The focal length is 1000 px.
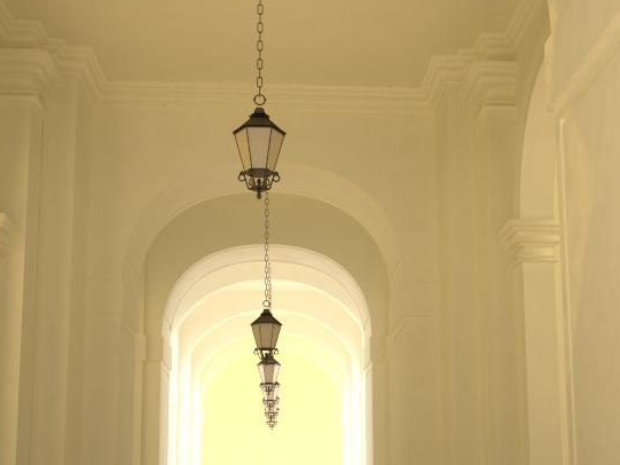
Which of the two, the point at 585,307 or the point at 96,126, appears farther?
the point at 96,126

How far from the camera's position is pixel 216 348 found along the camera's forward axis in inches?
1183

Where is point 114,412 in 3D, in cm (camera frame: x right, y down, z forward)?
(-243, 224, 1240)

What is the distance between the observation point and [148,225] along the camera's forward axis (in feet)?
45.1

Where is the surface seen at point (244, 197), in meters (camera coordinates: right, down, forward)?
(-1.14, -0.59, 17.81)

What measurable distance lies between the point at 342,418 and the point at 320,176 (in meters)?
21.0

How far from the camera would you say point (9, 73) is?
11.6 meters

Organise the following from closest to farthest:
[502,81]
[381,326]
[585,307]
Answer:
[585,307]
[502,81]
[381,326]

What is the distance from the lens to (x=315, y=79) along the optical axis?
43.3 ft

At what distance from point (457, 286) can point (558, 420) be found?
2.19m

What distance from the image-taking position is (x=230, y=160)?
1328cm

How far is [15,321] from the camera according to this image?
35.7 ft

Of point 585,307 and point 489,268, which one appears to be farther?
point 489,268

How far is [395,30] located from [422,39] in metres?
0.40

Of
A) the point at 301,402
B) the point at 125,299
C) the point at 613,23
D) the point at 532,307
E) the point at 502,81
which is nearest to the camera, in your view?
the point at 613,23

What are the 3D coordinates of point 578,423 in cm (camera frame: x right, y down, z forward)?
(145, 103, 530)

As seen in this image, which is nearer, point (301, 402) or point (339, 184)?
point (339, 184)

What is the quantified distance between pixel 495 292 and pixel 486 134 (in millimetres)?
1907

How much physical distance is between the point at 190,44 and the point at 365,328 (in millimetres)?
7934

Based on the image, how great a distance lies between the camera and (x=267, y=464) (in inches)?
1506

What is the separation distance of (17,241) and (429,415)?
5.36 meters

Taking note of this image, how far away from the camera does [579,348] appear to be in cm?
532

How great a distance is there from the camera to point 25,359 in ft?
36.2
